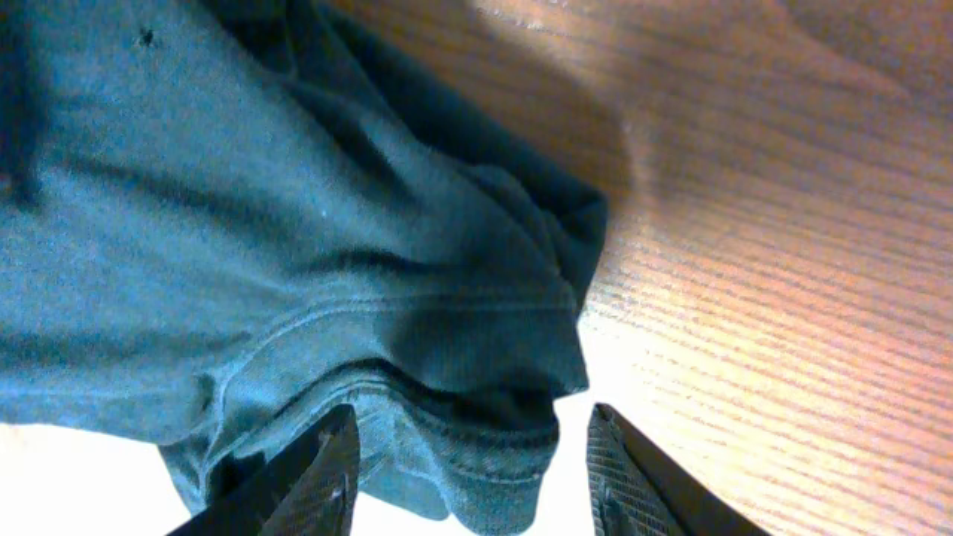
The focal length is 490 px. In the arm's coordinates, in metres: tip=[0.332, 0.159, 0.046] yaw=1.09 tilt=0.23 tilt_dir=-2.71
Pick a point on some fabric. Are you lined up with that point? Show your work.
Fabric: at (295, 246)
Where the gripper would land: (475, 427)
Offset right in the picture ≈ -0.048 m
Offset up in the picture ≈ 0.031 m
Picture right, in the arm's axes = (cos(yaw), sin(yaw)) = (cos(1.09), sin(1.09)) = (0.462, 0.887)
Picture up, in the arm's axes = (-sin(yaw), cos(yaw)) = (-0.887, 0.462)
Move = offset right · picture right + offset up · picture up = -0.048 · (0.462, 0.887) + 0.031 · (-0.887, 0.462) = (-0.050, -0.028) m
Target = tip + move = (0.332, 0.159) + (-0.050, -0.028) = (0.282, 0.131) m
Distance to move = √((-0.050)² + (-0.028)²) = 0.057 m
Lined up (within 0.02 m)? 0.057 ≥ 0.02, so no
